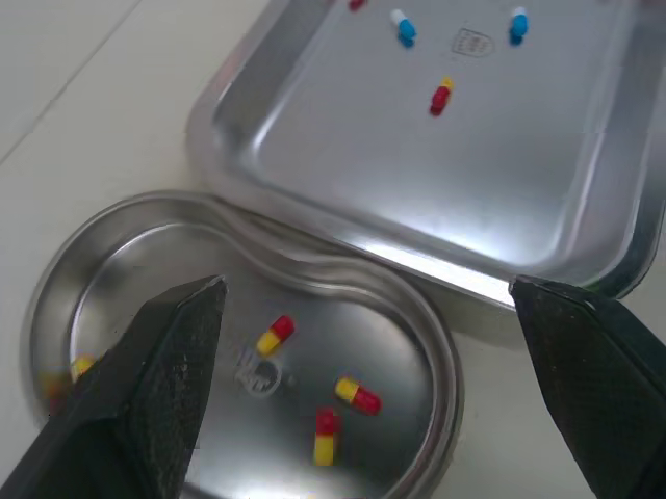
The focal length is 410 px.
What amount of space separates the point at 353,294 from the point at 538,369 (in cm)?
10.0

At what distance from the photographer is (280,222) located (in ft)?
0.60

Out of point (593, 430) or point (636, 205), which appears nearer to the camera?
point (593, 430)

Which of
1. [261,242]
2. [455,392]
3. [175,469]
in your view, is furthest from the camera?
[261,242]

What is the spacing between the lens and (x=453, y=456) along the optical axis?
0.501ft

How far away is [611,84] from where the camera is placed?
21.1cm

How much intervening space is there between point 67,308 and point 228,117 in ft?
0.38

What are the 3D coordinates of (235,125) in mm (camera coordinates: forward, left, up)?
(213, 53, 65)

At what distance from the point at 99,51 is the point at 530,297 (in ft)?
1.01

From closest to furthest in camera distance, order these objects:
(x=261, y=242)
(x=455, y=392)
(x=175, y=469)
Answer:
(x=175, y=469) < (x=455, y=392) < (x=261, y=242)

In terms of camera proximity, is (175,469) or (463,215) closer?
(175,469)

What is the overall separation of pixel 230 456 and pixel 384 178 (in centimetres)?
14.4

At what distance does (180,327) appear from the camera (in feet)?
0.23

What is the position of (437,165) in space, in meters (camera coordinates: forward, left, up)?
(0.209, -0.051, 0.043)

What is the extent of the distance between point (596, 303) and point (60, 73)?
0.33 metres

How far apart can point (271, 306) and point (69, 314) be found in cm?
8.8

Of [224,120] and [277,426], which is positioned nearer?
[277,426]

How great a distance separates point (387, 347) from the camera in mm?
169

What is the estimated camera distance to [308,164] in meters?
0.21

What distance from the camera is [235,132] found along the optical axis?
21.1cm

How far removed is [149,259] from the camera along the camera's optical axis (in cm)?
20.1

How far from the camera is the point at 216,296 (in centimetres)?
9.2

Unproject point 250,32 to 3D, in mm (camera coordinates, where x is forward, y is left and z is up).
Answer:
(232, 49, 124)
